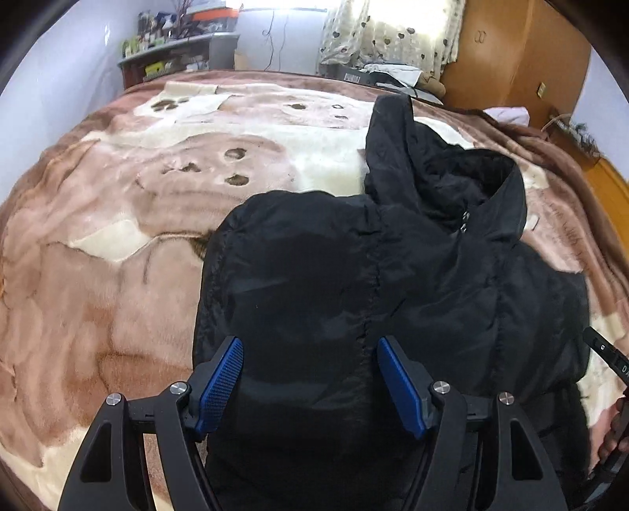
What's the range from the camera to the point at (274,351) (cm)? Leave out the unit. -> 11.9
Where along the depth axis is the point at (404,374), counting from the camera (cm)? Leave out the unit. -> 8.4
hey which is further back, the point at (477,340) or the point at (185,417) -> point at (477,340)
i need the depth for the point at (407,151)
I need it in cm. Leave out the unit. -> 25.1
Check whether the distance from the camera to the point at (137,238) exceeds 42 cm. Return a boolean. -> false
